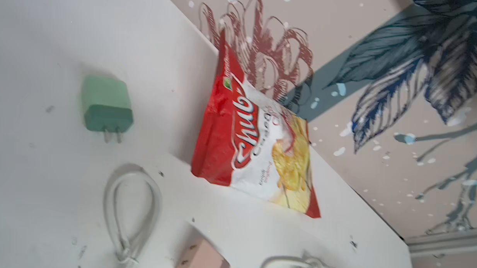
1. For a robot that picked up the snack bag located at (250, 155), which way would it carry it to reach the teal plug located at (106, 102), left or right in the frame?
Left
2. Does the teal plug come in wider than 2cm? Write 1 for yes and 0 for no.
1
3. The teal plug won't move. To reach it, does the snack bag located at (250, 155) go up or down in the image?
Up
